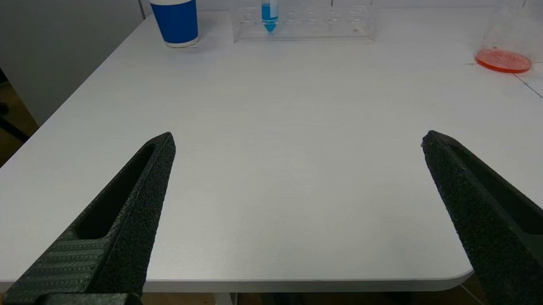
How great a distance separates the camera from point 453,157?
0.101m

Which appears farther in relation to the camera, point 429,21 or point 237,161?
point 429,21

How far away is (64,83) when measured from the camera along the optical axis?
0.870 meters

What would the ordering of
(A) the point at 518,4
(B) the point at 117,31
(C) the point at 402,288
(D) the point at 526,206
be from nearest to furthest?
(D) the point at 526,206 < (C) the point at 402,288 < (A) the point at 518,4 < (B) the point at 117,31

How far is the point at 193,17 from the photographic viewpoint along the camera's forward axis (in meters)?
0.511

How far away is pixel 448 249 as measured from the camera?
0.762 ft

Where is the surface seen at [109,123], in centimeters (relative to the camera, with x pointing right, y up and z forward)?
(-19.0, 3.4, 37.1)

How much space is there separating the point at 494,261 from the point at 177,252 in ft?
0.700

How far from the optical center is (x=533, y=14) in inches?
14.91

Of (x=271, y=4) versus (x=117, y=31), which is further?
(x=117, y=31)

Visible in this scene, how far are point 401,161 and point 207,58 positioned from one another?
0.332m

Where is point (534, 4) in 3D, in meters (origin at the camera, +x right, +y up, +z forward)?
(0.318, 0.179, 0.371)

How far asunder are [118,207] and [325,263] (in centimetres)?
17.6

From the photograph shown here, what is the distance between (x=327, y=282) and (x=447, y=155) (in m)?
0.149

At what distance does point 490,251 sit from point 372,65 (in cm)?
41.3

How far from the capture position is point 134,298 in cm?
6.5

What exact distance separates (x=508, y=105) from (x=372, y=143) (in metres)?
0.187

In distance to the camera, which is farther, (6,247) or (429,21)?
(429,21)

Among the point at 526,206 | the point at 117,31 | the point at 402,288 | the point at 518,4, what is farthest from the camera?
the point at 117,31

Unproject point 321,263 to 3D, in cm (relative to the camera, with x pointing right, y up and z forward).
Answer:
(3.7, -8.1, 23.0)

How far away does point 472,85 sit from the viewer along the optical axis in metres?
0.404

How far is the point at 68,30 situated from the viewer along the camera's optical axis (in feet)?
2.478

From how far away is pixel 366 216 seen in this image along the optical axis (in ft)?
0.849
